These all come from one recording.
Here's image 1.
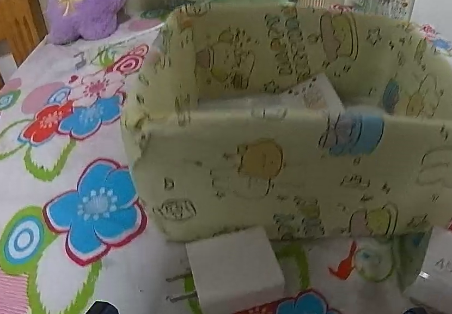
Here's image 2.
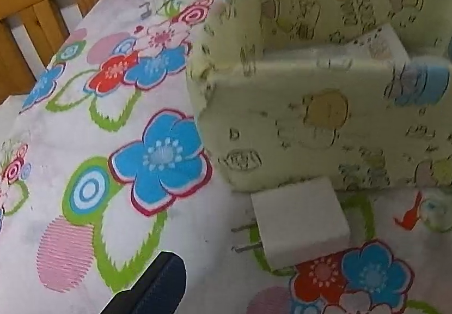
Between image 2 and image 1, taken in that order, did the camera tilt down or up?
up
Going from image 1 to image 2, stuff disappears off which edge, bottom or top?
top
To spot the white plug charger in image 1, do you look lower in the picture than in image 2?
yes
